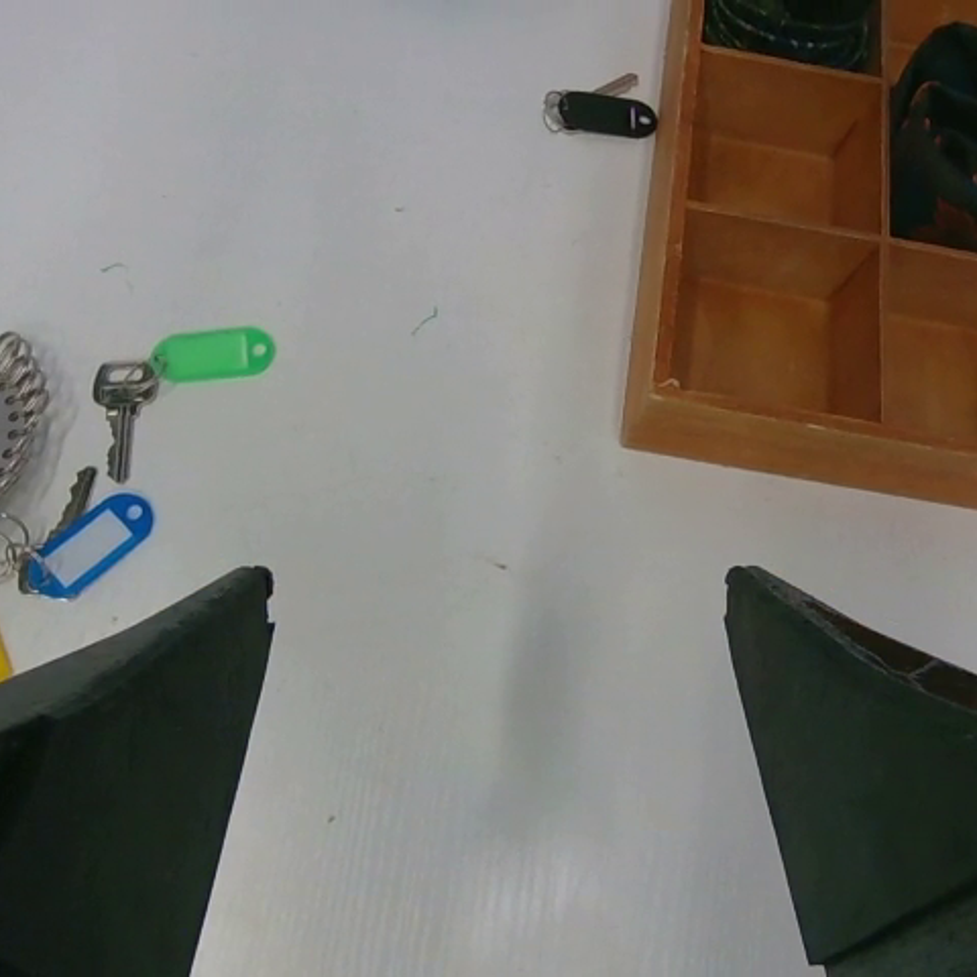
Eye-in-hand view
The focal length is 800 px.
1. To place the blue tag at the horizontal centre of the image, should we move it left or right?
Right.
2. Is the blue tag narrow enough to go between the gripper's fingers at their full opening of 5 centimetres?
Yes.
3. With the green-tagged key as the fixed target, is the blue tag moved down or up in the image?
Up.
